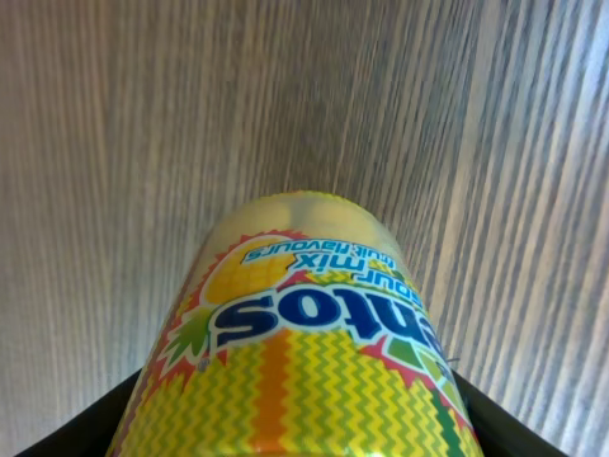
| the spot at x=537, y=395 depth from viewpoint (cm) | 15 |
| the spot at x=533, y=59–the spot at x=537, y=395 distance (cm) | 12 |
| estimated depth of the spot at x=62, y=159 (cm) | 15 |
| camera range to the spot at x=533, y=59 (cm) | 13 |
| measured depth of the spot at x=46, y=422 (cm) | 18 |
| range to the spot at x=590, y=155 (cm) | 13 |
| lens-to-spot at x=194, y=59 distance (cm) | 14 |
| viewer distance to the spot at x=5, y=75 (cm) | 14 |
